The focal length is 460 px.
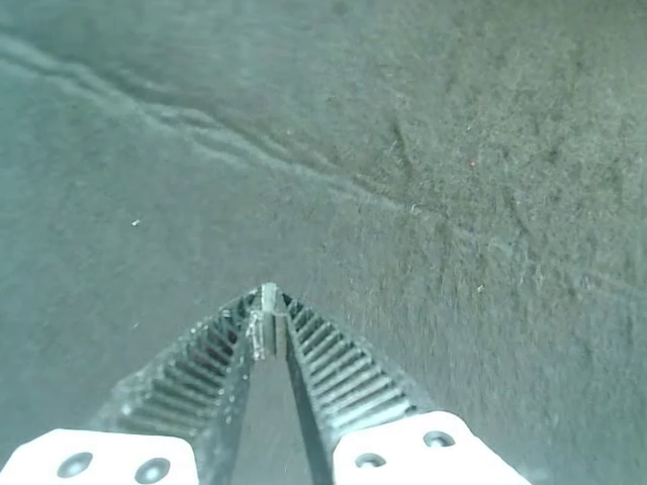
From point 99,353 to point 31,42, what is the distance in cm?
12.1

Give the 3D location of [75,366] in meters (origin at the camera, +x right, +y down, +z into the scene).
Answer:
(-0.095, 0.052, 0.184)

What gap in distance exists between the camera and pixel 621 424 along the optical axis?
0.730 feet

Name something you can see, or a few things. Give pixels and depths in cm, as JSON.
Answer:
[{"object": "dark cloth", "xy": [425, 152], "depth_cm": 19.7}]

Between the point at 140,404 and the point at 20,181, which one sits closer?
the point at 140,404

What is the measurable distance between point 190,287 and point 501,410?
15.1 cm

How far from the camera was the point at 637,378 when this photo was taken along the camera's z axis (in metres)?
0.221

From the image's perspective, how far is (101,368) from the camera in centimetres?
18.6

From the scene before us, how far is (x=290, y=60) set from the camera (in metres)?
0.184

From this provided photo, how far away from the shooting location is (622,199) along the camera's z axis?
0.692 ft

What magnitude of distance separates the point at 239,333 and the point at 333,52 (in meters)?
0.127

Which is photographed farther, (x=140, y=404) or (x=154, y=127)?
(x=154, y=127)

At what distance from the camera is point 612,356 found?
21.8 centimetres

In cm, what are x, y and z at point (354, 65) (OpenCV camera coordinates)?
(1.7, -7.0, 18.8)

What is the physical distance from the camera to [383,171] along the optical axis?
0.641 ft

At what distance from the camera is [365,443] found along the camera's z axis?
0.254 feet
